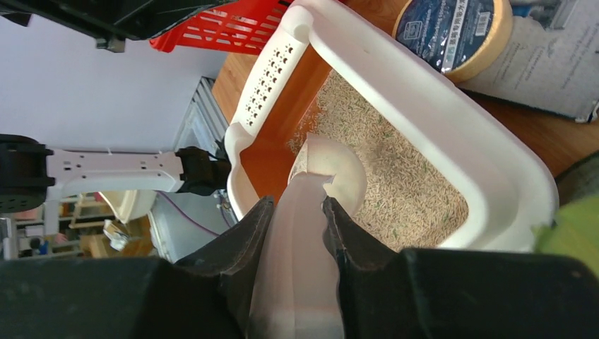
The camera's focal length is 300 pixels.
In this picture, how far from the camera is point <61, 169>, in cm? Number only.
44
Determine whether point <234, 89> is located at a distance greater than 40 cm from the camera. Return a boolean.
True
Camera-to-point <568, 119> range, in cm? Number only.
28
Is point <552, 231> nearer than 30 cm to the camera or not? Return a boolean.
True
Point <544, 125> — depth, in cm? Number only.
29
